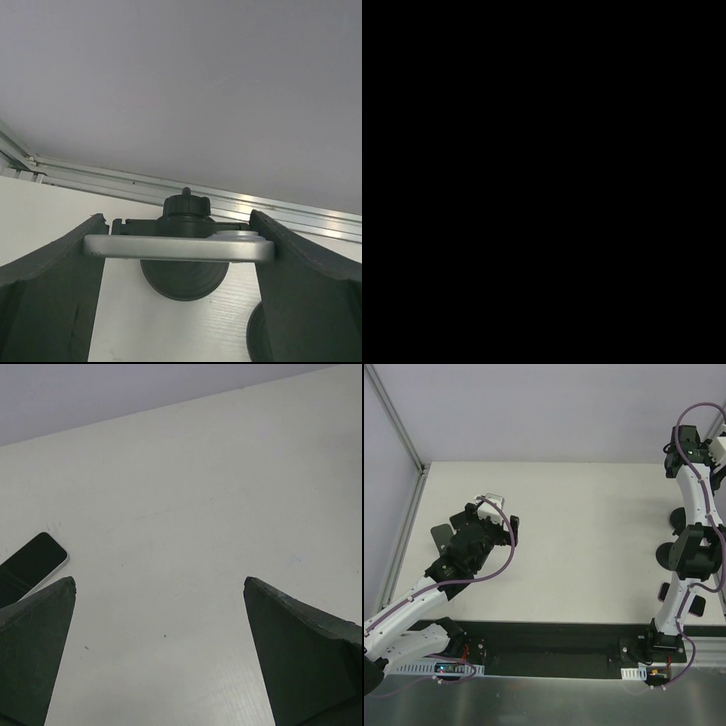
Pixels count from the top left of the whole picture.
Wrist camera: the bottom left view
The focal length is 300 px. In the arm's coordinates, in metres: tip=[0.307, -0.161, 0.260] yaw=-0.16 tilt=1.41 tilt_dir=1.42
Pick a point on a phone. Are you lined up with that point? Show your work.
Phone: pixel (17, 573)
Spot straight below the gripper: (175, 664)
Offset right in the image ≈ -0.226 m
Offset up in the image ≈ 0.126 m
Image right, in the arm's axes = (cos(yaw), sin(yaw)) = (cos(-0.16), sin(-0.16)) = (0.987, -0.159)
Image up, in the arm's axes = (-sin(yaw), cos(yaw)) = (0.159, 0.987)
Move = offset right · image right + offset up · image up = -0.226 · (0.987, -0.159) + 0.126 · (0.159, 0.987) = (-0.203, 0.160) m
Goal = tip + move = (0.307, -0.161) + (-0.203, 0.160) = (0.104, -0.001) m
Length of the move = √((-0.203)² + 0.160²) = 0.258 m
Lined up (within 0.02 m)? 0.258 ≥ 0.02, so no
